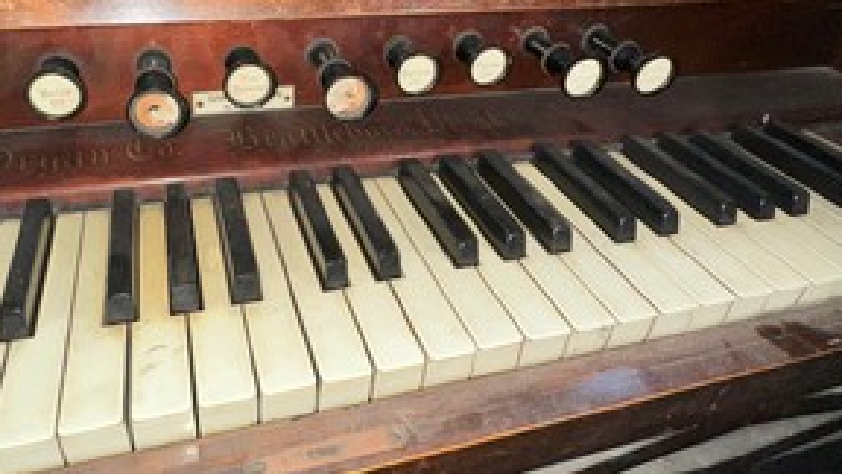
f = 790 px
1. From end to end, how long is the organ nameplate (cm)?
4.0
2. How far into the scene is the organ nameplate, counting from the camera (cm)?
32.8
